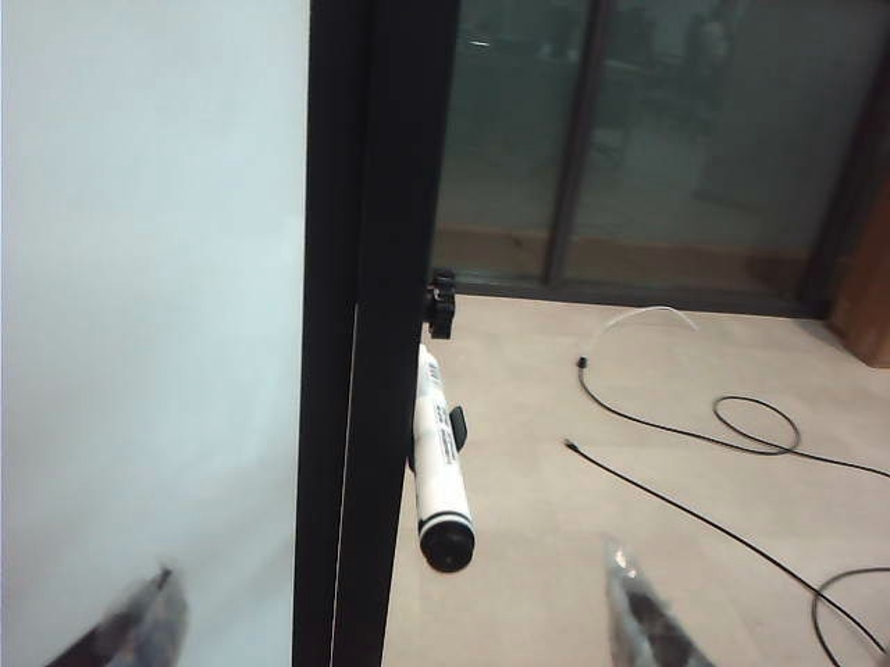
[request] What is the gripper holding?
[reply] The gripper is open and isn't holding anything.
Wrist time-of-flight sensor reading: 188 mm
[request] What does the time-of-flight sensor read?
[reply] The time-of-flight sensor reads 188 mm.
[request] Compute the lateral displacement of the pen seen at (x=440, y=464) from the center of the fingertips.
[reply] 0.3 centimeters right
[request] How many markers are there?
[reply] One marker
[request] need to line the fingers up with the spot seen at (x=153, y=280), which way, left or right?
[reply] left
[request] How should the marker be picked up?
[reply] Grip it gently around the middle of its barrel and ease it away from the black post.
